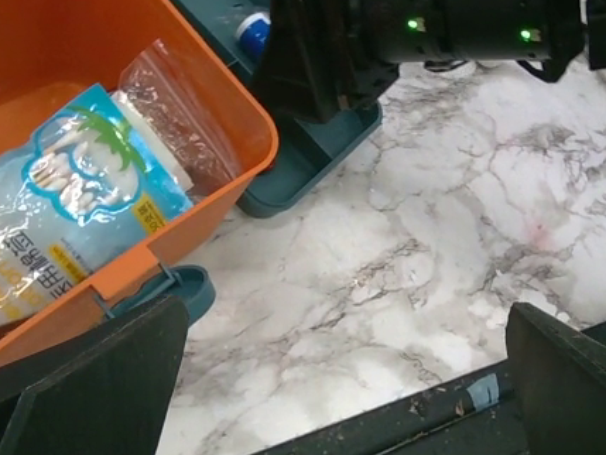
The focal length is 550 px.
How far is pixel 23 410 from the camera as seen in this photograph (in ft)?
0.27

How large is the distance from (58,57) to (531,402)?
1.164ft

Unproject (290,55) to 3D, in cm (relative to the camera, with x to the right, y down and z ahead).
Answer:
(-0.7, -10.3, 33.9)

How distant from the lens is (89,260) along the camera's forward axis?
0.30m

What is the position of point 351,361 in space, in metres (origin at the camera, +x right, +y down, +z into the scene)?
(0.035, 0.097, 0.397)

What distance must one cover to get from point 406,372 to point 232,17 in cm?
31.3

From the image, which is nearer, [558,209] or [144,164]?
[144,164]

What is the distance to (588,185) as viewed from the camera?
1.907 ft

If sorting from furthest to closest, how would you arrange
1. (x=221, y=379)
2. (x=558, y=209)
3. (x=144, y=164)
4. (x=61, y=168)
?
(x=558, y=209)
(x=221, y=379)
(x=144, y=164)
(x=61, y=168)

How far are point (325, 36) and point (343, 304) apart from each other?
19.3cm

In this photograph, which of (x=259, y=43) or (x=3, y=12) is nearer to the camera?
(x=3, y=12)

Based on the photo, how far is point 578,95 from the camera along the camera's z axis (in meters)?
0.64

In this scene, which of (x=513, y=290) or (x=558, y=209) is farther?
(x=558, y=209)

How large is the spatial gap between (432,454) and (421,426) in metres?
0.02

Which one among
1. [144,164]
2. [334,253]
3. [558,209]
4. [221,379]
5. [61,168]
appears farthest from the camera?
[558,209]

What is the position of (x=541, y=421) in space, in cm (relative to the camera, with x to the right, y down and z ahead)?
(5.1, 4.1, 11.1)

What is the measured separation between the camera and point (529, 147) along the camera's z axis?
56.5cm

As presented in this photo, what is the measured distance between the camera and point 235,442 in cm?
34.7

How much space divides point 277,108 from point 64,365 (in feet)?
0.96

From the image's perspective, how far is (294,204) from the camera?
1.302 ft

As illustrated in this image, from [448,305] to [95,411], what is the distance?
38.0cm

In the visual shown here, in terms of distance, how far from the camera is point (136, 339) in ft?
0.40

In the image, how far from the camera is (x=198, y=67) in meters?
0.30
